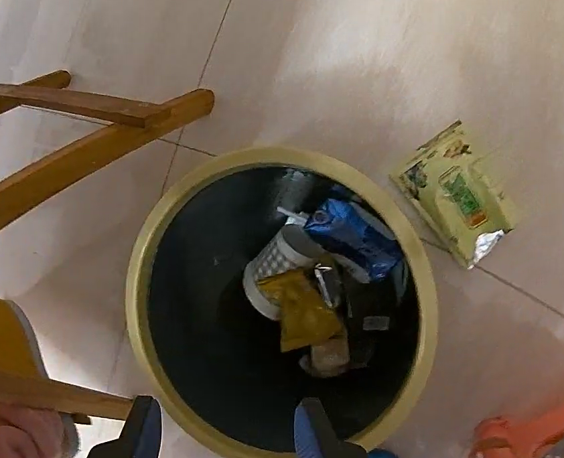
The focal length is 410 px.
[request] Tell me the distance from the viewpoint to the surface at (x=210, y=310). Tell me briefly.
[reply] About 411 millimetres.
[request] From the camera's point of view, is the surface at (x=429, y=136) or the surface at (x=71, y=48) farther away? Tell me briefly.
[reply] It's the surface at (x=71, y=48).
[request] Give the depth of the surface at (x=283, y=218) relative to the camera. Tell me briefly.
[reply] Depth: 443 millimetres.
